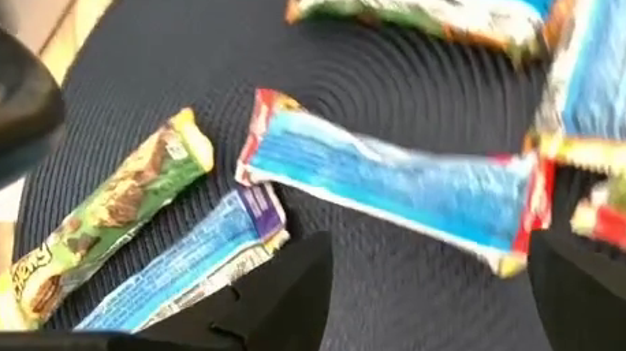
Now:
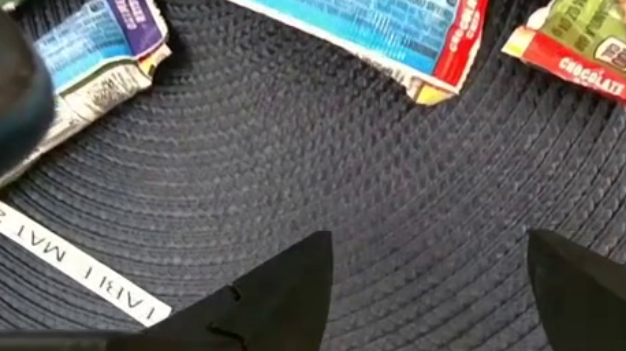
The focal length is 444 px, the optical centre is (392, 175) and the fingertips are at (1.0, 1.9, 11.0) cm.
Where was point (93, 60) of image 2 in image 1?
[231, 247]
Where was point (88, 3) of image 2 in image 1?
[225, 198]
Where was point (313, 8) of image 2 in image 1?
[406, 206]
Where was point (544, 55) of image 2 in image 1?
[611, 228]
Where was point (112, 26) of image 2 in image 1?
[244, 217]
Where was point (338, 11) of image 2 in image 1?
[426, 207]
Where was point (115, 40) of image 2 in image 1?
[246, 228]
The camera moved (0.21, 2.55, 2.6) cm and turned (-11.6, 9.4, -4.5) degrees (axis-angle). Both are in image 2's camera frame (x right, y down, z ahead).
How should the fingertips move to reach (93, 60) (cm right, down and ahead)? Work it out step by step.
Match in image 1: (231, 247)
Lens distortion: small
Corrected for the turn = (231, 247) rotated by (11.6, -9.4, 4.5) degrees = (142, 142)
Shift in y = 142 - 60 = 82 px
Pixels from centre = 142 - 175 = -33 px
Depth = (focal length × move down - pixels from centre × move ahead) / shift = (444 × 2.55 - (-33) × 2.6) / 82 = (1132.2 - (-85.8)) / 82 = 1218 / 82 = 14.9 cm
Right of the camera ≈ -10.2 cm
Down from the camera ≈ -3.9 cm
Offset = (right, down, depth) - fingertips = (-10.2, -3.9, 14.9) - (1.0, 1.9, 11.0) = (-11.2, -5.8, 3.9) cm
Is that point where the fingertips would close? no
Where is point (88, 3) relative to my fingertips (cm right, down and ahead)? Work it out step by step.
Match in image 1: (225, 198)
Lens distortion: small
Corrected for the turn = (225, 198) rotated by (11.6, -9.4, 4.5) degrees = (135, 88)
Shift in y = 88 - 3 = 85 px
Pixels from centre = 88 - 175 = -87 px
Depth = (focal length × move down - pixels from centre × move ahead) / shift = (444 × 2.55 - (-87) × 2.6) / 85 = (1132.2 - (-226.2)) / 85 = 1358.4 / 85 = 16.0 cm
Right of the camera ≈ -11.1 cm
Down from the camera ≈ -6.3 cm
Offset = (right, down, depth) - fingertips = (-11.1, -6.3, 16.0) - (1.0, 1.9, 11.0) = (-12.1, -8.2, 5.0) cm
Is that point where the fingertips would close? no
